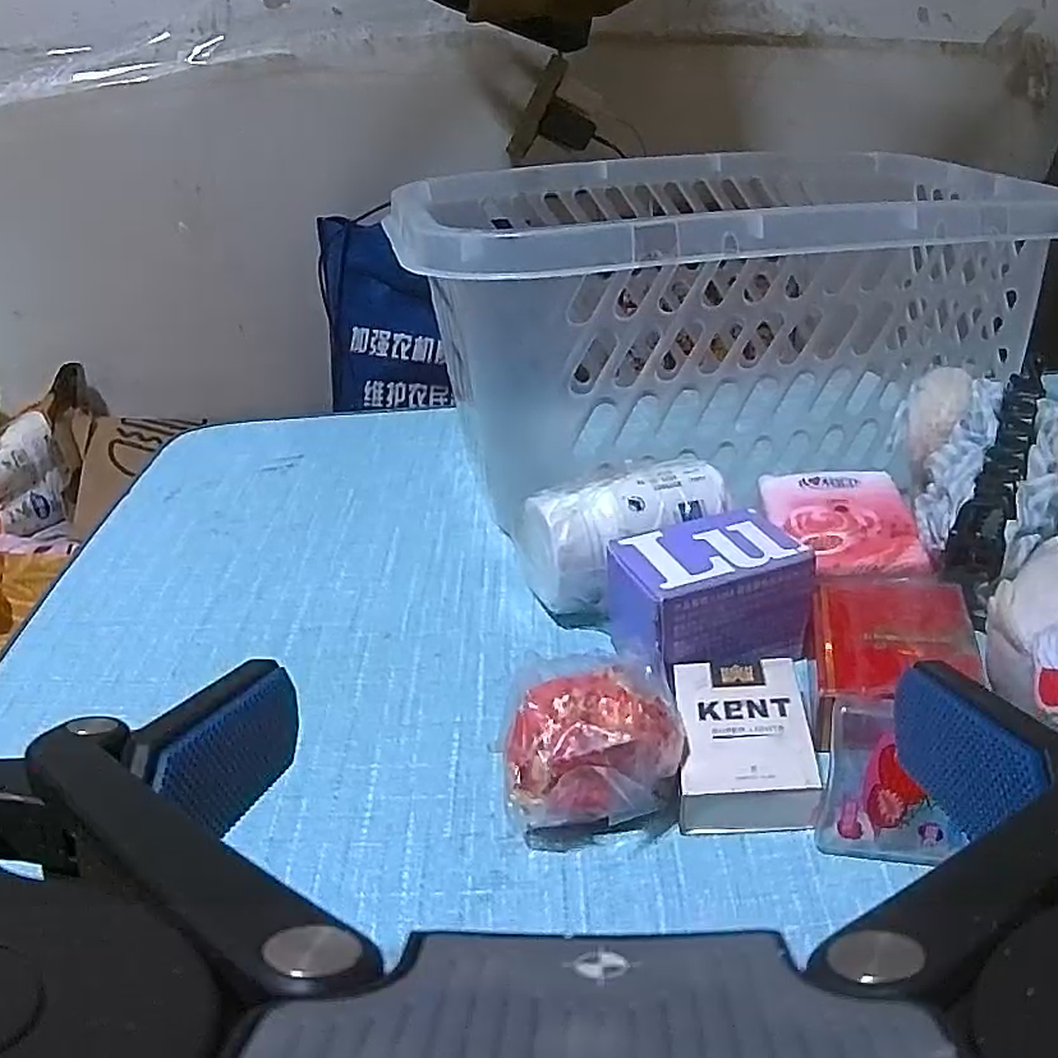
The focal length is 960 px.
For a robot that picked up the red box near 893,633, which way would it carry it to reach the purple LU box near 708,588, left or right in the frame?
Left

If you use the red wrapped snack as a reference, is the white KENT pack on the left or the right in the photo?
Right

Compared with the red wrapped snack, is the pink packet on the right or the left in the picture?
Right

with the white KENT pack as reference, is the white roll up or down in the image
Up

